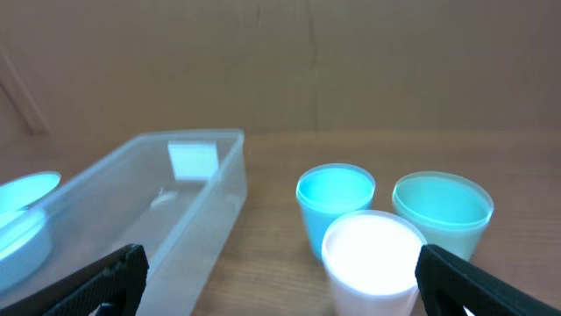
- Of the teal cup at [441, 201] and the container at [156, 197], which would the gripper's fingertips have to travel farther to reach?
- The container.
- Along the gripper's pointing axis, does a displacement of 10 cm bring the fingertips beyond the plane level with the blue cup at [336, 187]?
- No.
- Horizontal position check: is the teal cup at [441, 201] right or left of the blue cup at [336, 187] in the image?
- Right.
